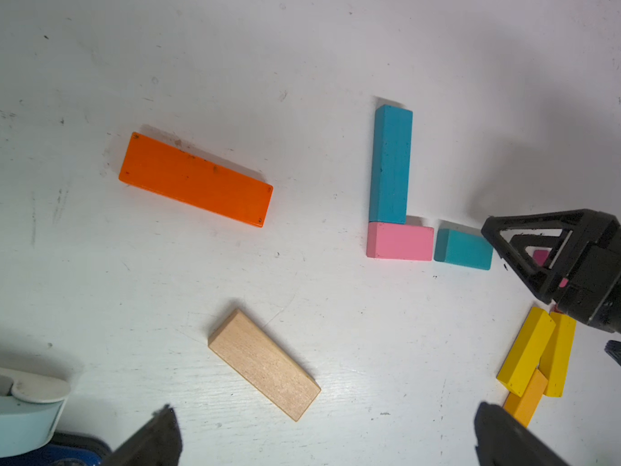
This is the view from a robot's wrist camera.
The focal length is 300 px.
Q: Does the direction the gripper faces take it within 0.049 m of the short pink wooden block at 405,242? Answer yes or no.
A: no
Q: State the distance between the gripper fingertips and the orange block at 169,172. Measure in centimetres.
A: 17.0 cm
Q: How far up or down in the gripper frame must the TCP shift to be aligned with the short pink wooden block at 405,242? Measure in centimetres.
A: 2.5 cm down
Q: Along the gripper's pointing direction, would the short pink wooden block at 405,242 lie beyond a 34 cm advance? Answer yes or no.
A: no
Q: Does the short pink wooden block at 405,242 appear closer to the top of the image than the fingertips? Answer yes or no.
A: yes
